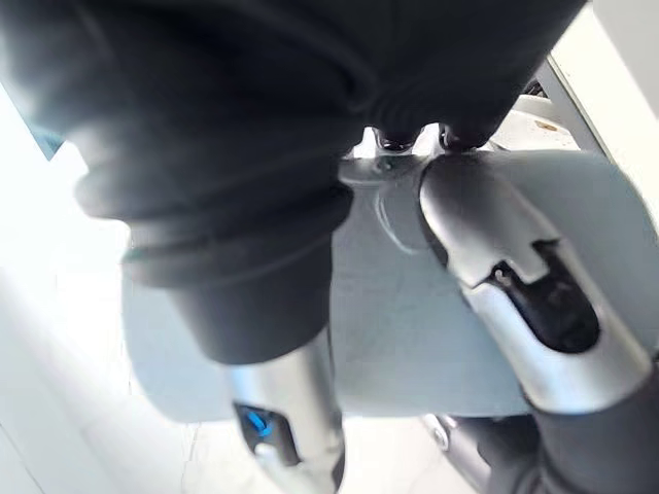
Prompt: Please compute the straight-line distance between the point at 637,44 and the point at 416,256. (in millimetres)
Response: Estimated: 274 mm.

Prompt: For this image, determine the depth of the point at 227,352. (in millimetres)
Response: I'd estimate 69 mm.

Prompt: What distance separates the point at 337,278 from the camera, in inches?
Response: I'd say 3.5 in.

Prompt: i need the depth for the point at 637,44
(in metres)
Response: It's about 0.207 m away.

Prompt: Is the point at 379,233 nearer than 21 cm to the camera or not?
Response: Yes.

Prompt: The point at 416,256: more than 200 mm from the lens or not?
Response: No.

